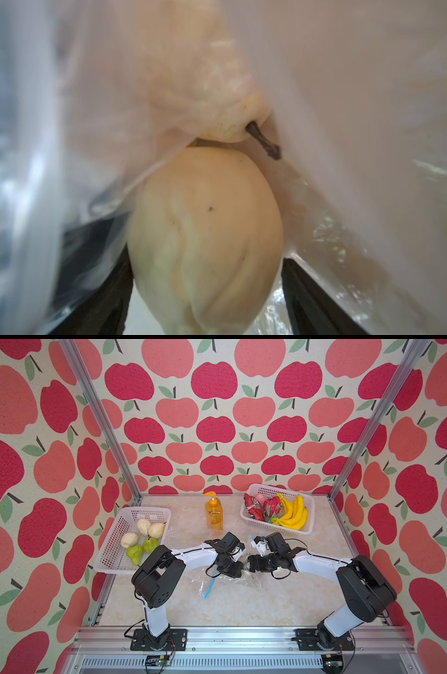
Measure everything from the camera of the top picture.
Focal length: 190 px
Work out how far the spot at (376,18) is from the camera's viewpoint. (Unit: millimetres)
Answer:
I'd say 85 millimetres.
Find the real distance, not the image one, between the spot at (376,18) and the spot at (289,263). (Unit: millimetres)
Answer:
Best guess: 106 millimetres.
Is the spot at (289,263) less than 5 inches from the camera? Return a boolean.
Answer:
true
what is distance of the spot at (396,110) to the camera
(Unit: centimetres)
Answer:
The depth is 9 centimetres.
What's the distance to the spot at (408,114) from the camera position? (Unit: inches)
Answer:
That's 3 inches.
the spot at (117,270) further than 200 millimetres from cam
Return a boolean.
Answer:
false
